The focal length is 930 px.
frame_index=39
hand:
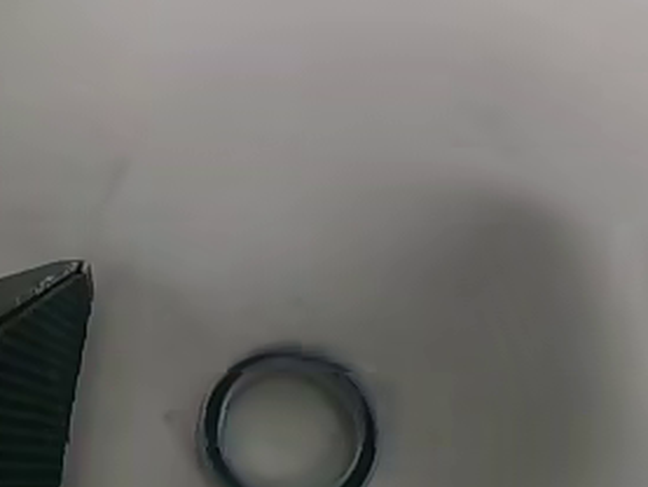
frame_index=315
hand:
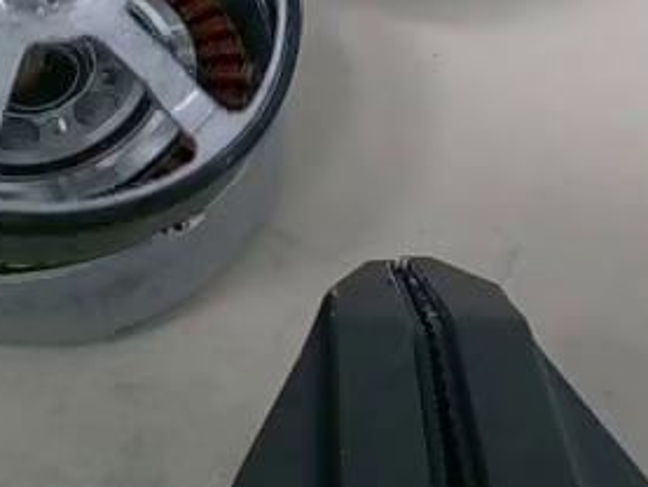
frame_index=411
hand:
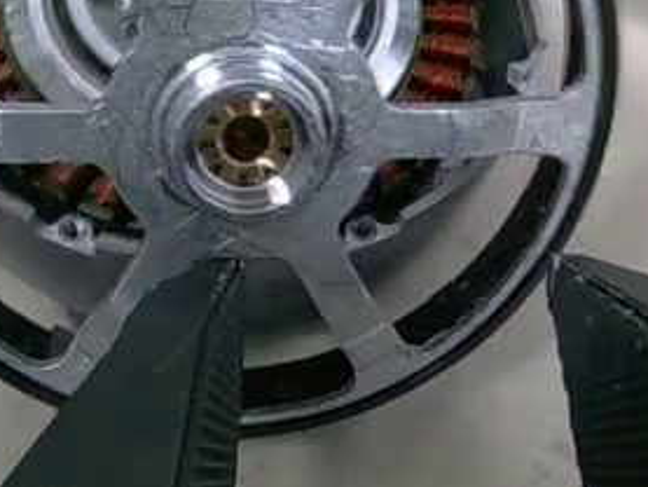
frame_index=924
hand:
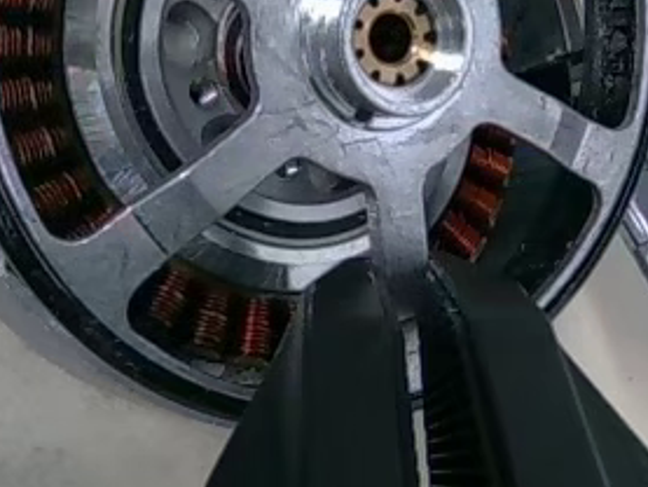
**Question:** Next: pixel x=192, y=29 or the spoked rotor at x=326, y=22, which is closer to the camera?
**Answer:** the spoked rotor at x=326, y=22

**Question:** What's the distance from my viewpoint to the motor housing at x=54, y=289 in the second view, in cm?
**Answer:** about 14.9 cm

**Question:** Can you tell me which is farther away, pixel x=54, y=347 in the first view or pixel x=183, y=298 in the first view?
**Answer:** pixel x=183, y=298 in the first view

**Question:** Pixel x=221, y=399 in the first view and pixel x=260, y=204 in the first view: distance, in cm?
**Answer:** about 2.4 cm

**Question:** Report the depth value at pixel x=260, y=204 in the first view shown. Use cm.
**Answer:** about 11.2 cm

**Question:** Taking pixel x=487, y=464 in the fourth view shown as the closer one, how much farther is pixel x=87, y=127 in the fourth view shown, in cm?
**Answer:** about 4.0 cm

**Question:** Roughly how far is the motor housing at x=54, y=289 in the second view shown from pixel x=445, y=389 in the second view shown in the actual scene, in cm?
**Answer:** about 9.3 cm

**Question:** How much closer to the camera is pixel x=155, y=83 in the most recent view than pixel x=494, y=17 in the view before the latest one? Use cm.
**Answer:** 2.4 cm

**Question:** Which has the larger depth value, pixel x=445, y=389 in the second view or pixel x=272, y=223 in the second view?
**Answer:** pixel x=272, y=223 in the second view

